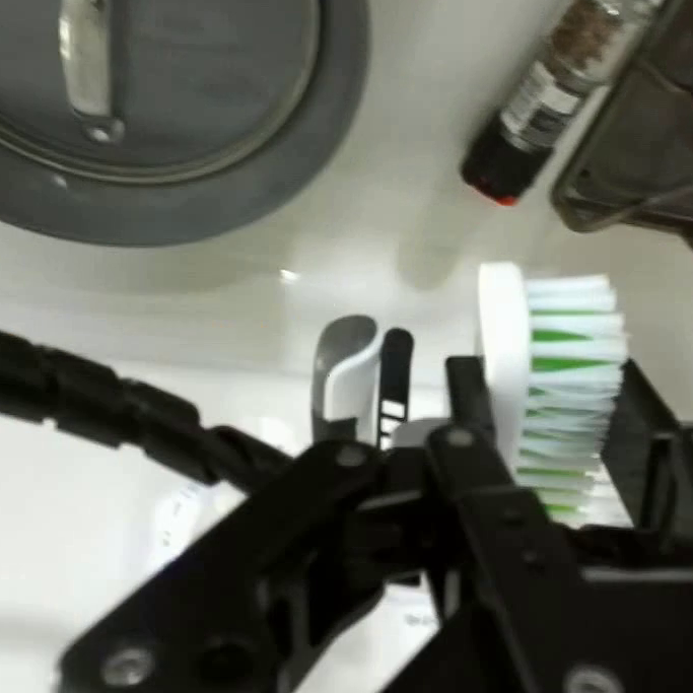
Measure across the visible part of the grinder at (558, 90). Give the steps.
Real size ≈ 3.3 cm
Opposite edges: (526, 69), (583, 107)
Size in the image = sqrt((583 - 526)^2 + (107 - 69)^2) = 69 px
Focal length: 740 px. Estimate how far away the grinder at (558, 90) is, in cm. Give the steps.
Depth = focal length * real size / size in the image = 740 * 3.3 / 69 = 35.4 cm
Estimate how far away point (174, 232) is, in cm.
34.7
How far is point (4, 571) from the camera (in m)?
0.448
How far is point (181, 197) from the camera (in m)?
0.348
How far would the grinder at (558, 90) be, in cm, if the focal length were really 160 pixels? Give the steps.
Depth = focal length * real size / size in the image = 160 * 3.3 / 69 = 7.7 cm
